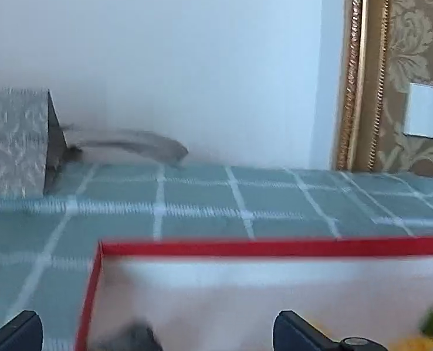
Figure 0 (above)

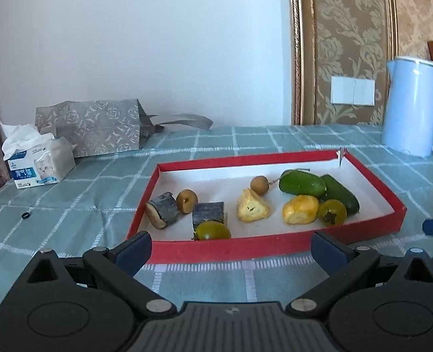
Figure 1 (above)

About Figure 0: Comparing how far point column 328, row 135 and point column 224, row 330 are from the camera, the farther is point column 328, row 135.
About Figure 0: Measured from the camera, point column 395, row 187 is 60cm away.
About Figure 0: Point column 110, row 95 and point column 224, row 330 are 55cm apart.
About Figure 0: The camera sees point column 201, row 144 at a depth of 78cm.
